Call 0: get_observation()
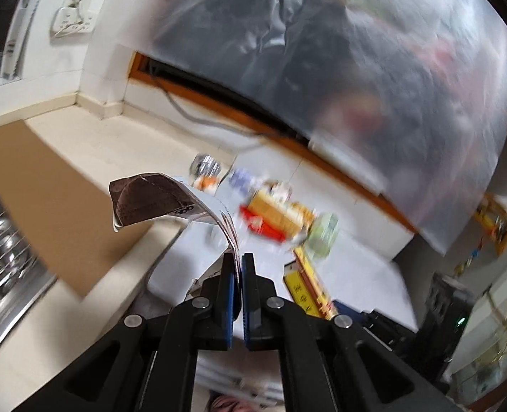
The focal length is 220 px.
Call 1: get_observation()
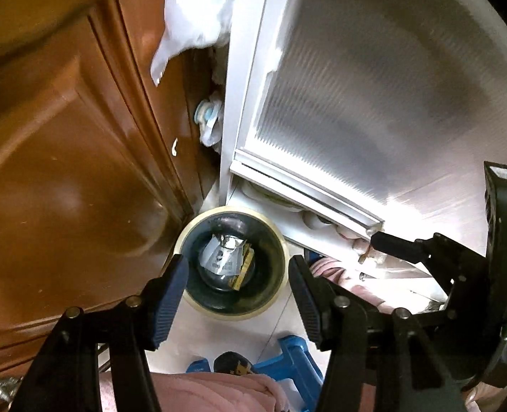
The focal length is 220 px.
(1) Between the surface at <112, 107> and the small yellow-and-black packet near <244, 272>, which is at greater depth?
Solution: The small yellow-and-black packet near <244, 272>.
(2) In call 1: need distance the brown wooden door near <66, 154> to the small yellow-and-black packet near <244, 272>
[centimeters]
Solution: 54.3 centimetres.
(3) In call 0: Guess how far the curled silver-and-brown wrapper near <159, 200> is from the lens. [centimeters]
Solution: 14.4 centimetres.
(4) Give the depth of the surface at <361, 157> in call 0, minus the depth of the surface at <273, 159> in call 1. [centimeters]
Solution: 20.5 centimetres.
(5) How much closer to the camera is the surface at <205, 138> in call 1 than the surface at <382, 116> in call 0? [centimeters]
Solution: 12.8 centimetres.
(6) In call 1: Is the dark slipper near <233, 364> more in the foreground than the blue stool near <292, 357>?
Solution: Yes.
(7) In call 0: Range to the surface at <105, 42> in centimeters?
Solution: 39.3 centimetres.
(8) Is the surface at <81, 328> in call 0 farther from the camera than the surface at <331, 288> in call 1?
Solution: Yes.
